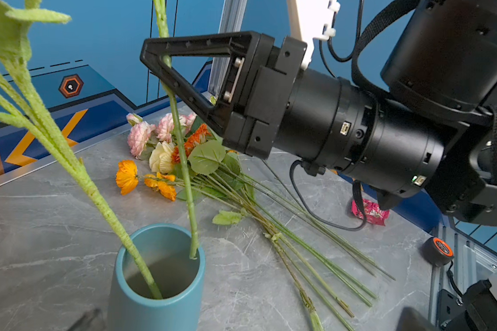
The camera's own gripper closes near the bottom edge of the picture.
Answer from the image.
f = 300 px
**Q: fingertip offset to the blue vase in gripper frame in centimetres?**
The arm brings its fingertips to the blue vase by translating the gripper 7.6cm left, 13.1cm down and 9.2cm forward.

